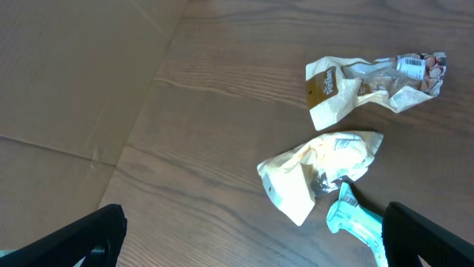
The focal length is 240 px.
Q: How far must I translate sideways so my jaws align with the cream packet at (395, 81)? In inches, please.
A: Right 9.7 in.
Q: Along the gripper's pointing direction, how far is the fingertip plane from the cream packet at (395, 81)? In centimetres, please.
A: 30.3 cm.
